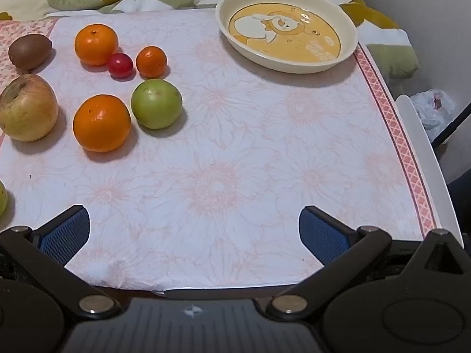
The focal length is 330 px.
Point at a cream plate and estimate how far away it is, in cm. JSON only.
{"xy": [284, 27], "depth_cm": 45.1}
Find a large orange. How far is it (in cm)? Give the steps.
Position in the image: (102, 119)
Edges: (101, 94), (101, 152)
Size in the image = 152 - 94 = 58 px
Physical size ≈ 5.7 cm
Distance from the camera = focal length · physical size / size in the image = 330 · 5.7 / 58 = 32.4 cm
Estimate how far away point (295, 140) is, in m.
0.34
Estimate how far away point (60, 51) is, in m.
0.44
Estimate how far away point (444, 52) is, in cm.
68.7
